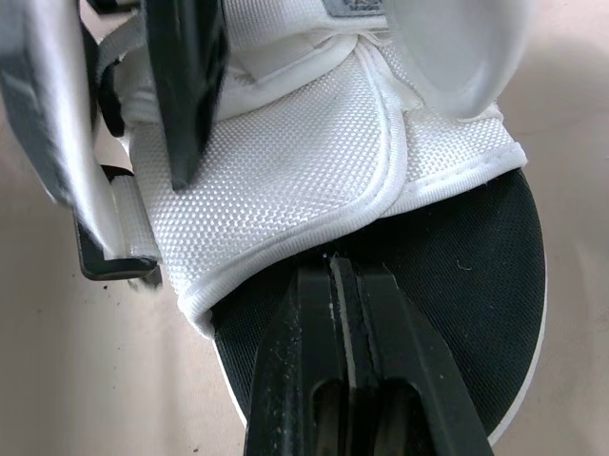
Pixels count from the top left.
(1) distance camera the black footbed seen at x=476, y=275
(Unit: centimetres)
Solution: 9.7 cm
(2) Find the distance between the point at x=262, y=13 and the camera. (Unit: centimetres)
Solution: 9.6 cm
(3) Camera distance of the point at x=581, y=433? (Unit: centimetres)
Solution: 8.4 cm
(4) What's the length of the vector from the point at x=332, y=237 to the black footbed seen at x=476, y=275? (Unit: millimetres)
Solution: 40 mm
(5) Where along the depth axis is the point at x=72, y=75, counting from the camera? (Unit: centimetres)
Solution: 6.5 cm
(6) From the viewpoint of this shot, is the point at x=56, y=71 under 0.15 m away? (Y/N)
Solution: Y
